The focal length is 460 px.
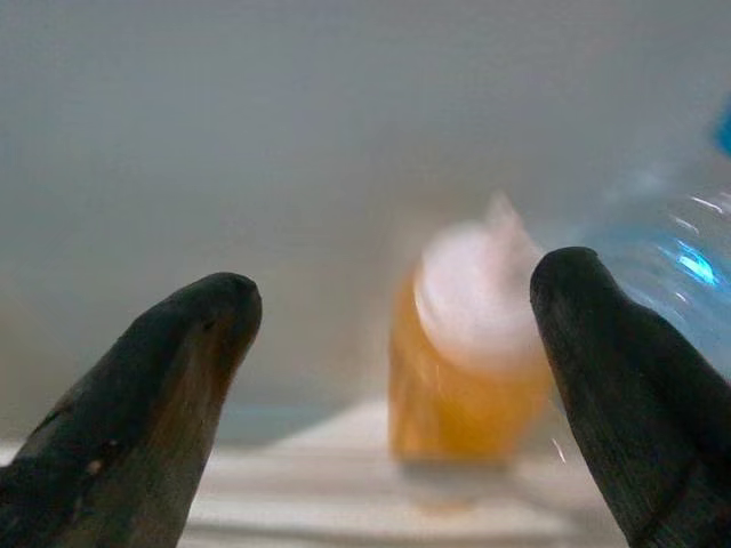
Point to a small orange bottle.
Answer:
(468,365)

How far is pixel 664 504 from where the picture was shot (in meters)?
0.06

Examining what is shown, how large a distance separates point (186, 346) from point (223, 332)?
0.043 ft

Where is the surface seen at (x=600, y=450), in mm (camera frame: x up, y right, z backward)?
(-29, 39, -74)

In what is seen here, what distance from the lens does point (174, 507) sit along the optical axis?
2.76 inches

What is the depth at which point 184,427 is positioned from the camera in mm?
69

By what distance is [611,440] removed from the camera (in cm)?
7.2

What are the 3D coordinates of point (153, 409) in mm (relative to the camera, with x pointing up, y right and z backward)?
(-18, -28, -61)

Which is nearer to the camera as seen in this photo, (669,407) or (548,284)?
(669,407)

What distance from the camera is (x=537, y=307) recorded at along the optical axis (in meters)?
0.10

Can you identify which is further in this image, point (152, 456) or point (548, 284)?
point (548, 284)

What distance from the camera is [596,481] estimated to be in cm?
7.5

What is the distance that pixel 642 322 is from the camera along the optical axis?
0.07 metres

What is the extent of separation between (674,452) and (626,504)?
0.01m

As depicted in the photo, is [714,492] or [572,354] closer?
[714,492]

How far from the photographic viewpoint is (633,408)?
0.219 ft

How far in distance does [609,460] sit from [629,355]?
0.02m
